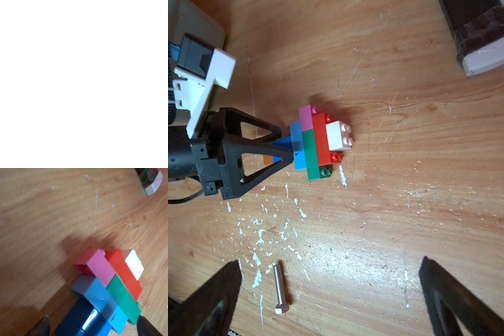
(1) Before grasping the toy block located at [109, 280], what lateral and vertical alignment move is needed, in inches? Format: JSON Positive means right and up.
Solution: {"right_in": 0.7, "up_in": 0.9}
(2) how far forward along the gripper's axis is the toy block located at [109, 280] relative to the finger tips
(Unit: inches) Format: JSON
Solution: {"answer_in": 1.0}
